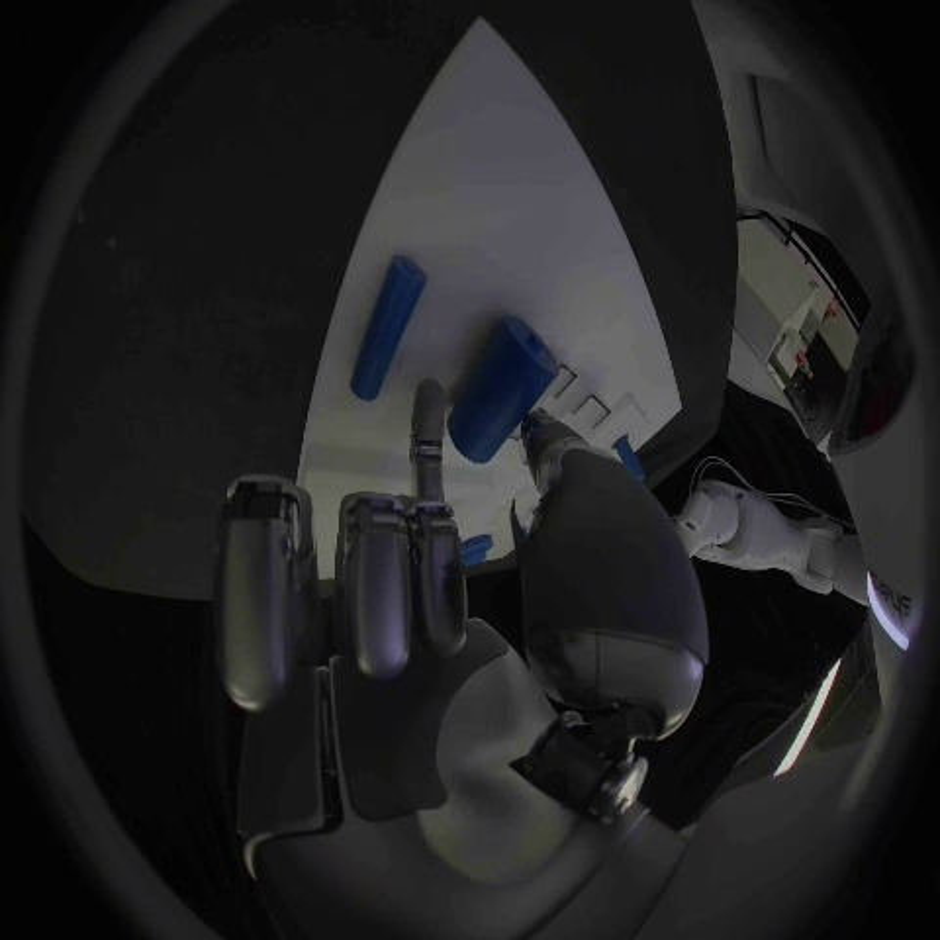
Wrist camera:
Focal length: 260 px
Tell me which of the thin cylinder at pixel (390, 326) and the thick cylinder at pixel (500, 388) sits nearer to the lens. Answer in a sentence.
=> The thin cylinder is the nearer one.
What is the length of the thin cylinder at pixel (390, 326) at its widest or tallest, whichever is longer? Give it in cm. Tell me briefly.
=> Around 5 centimeters, longest side.
